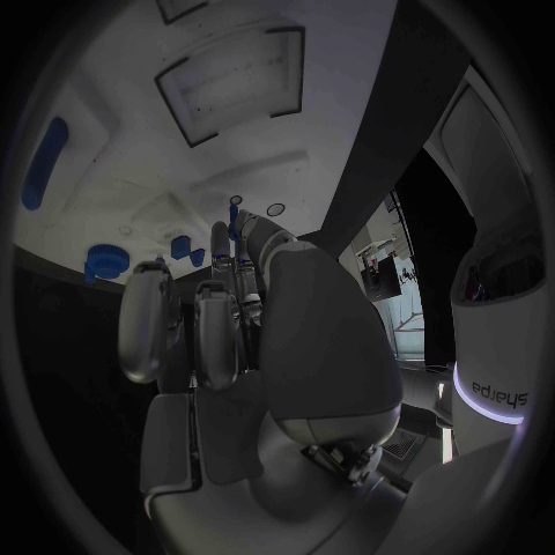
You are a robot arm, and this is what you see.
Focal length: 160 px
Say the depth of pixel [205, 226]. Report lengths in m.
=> The camera is 0.163 m from pixel [205, 226].
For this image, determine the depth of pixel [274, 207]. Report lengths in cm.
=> About 17.1 cm from the camera.
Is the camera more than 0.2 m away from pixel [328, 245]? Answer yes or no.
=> Yes.
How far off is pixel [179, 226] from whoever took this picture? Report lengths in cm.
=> Close to 14.7 cm.
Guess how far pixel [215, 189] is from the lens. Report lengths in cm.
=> Approximately 12.3 cm.
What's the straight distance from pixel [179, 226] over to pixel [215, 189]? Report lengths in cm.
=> Close to 5.9 cm.
